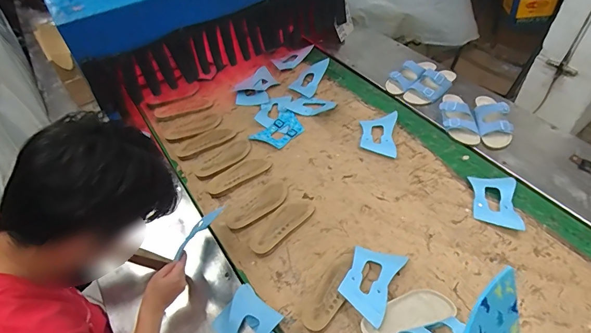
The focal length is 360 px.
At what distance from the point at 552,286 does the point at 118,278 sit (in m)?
1.059

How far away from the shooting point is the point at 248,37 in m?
1.357

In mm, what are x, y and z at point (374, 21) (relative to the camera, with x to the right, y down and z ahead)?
(393, -720, 1763)

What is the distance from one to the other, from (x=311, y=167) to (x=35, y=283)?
73.4 cm

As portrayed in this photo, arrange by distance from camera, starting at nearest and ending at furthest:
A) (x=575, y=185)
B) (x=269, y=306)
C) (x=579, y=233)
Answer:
(x=269, y=306), (x=579, y=233), (x=575, y=185)

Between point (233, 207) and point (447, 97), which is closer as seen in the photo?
point (233, 207)

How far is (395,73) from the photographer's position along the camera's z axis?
1.367 meters

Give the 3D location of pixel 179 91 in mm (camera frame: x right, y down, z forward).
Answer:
(-446, -287, 1367)

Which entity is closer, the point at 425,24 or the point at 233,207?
the point at 233,207

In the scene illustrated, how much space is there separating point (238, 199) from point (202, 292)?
0.908 ft

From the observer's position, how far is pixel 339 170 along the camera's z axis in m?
1.092

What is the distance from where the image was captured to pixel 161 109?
1341 mm

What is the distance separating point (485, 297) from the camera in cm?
20.2

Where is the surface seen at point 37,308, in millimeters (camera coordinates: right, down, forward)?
(-372, 205, 514)

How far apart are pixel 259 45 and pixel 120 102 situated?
0.558m

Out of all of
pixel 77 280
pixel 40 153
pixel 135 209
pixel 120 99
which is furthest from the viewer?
pixel 120 99

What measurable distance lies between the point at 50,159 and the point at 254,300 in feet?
1.703

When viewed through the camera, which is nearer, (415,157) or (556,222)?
(556,222)

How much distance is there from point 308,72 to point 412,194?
68.2 cm

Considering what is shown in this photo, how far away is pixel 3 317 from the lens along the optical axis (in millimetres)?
482

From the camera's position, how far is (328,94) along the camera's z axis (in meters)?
1.355

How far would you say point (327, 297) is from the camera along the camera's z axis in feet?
2.666

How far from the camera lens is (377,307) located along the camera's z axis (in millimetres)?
796
